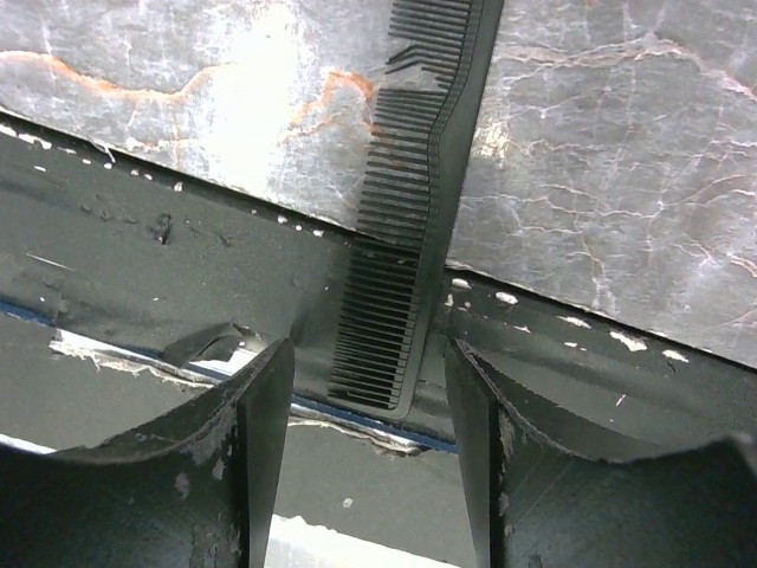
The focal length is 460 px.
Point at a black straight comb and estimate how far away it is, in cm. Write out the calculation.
Location: (424, 129)
Edges: (364, 191), (455, 211)
Size in the image = √((455 - 364)² + (211 - 191)²) = 93 px
True size ≈ 2.8 cm
Distance from the camera = focal length × true size / size in the image = 460 × 2.8 / 93 = 13.8 cm
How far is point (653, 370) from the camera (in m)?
0.151
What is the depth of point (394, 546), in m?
0.181
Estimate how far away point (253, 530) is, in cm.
10.0
